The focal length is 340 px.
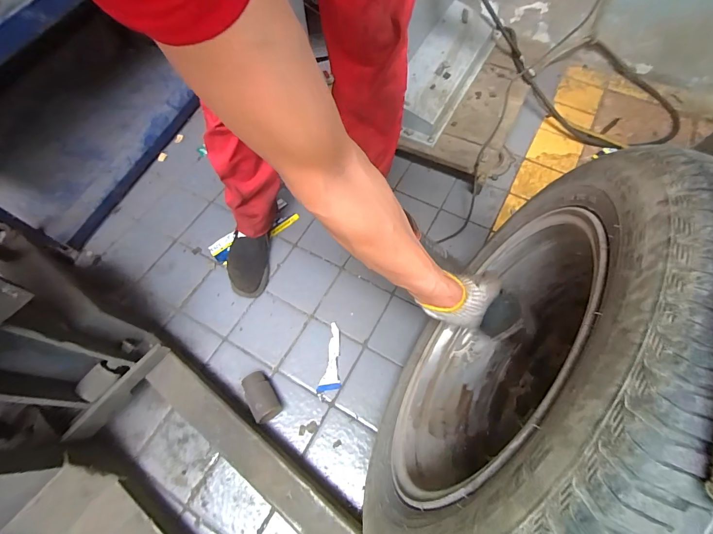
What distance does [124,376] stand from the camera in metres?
0.664

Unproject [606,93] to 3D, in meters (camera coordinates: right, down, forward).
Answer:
(0.886, -0.614, 1.195)

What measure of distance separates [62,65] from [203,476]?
1.416 m

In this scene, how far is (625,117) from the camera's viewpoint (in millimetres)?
1145

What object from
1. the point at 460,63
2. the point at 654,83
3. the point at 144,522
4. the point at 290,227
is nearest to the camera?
the point at 144,522

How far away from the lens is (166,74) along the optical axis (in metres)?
1.169

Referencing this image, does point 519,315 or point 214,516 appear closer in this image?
point 519,315

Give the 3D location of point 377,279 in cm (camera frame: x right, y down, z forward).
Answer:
(5.6, 3.3, 89.5)

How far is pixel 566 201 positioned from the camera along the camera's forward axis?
1.467ft

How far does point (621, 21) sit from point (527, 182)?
686 millimetres

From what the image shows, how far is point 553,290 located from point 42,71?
5.484 ft

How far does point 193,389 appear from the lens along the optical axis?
69.7 centimetres

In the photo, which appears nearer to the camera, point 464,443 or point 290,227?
point 464,443

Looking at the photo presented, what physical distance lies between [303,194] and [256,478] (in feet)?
1.871

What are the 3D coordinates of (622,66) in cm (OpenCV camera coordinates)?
(97.1, -73.2, 123.2)

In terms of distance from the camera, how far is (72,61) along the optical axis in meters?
1.174

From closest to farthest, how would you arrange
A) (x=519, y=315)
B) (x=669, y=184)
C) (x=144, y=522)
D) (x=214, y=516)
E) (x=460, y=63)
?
(x=669, y=184), (x=519, y=315), (x=144, y=522), (x=214, y=516), (x=460, y=63)

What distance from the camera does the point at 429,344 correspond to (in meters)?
0.696

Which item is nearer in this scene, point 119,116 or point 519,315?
point 519,315

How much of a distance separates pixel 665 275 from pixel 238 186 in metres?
0.758

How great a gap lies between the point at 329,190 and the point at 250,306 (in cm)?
62.6

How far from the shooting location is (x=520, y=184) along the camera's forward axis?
1.032 meters

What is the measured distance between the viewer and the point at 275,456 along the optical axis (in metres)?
0.643
